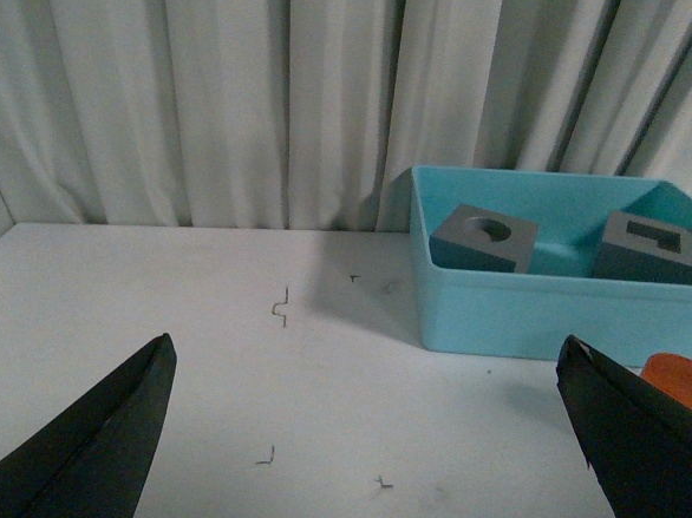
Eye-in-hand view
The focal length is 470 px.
(1) How far should you strafe to line up with the blue box at 501,314?
Solution: right by 160 millimetres
(2) Would moving the gripper 600 millimetres in its pointing direction leave it still before the blue box at 501,314? (yes/no)
Solution: no
